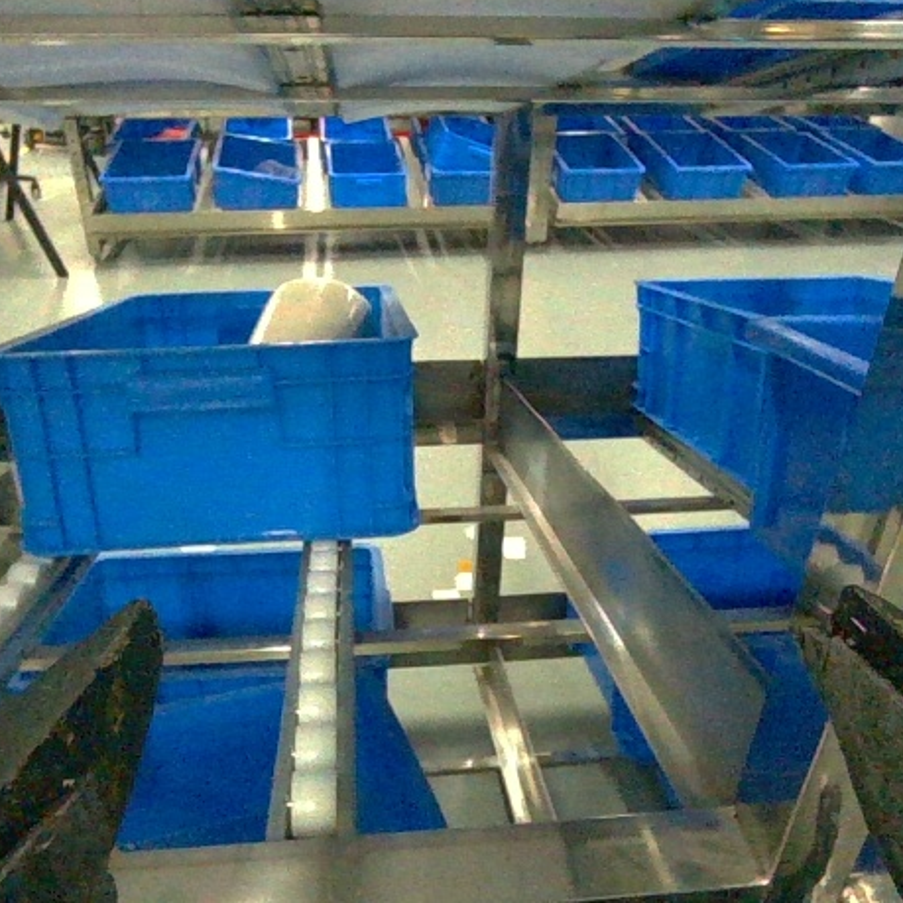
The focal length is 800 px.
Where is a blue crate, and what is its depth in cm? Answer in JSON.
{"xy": [162, 431], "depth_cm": 59.4}
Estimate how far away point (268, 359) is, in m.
0.58
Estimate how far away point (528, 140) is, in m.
0.89
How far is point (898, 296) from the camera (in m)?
0.25
